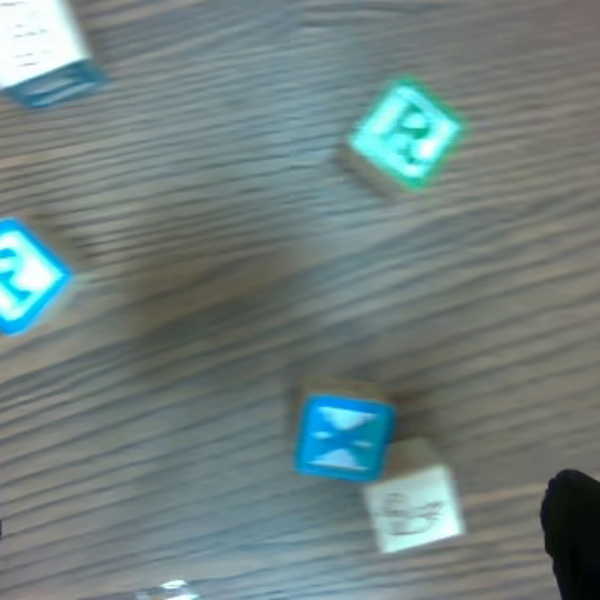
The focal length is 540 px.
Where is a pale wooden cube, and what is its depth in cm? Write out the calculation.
Pixel: (414, 500)
Edges: (397, 444), (423, 544)
Apparent size = √((423 - 397)² + (544 - 444)²) = 103 px
True size ≈ 3.7 cm
Depth = focal length · true size / apparent size = 540 · 3.7 / 103 = 19.4 cm
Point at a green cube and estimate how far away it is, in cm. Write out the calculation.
Pixel: (402, 140)
Edges: (379, 171), (436, 97)
Apparent size = √((436 - 379)² + (171 - 97)²) = 93 px
True size ≈ 3.1 cm
Depth = focal length · true size / apparent size = 540 · 3.1 / 93 = 18.0 cm
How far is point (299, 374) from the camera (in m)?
0.22
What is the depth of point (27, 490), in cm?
22.1
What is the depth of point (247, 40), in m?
0.20
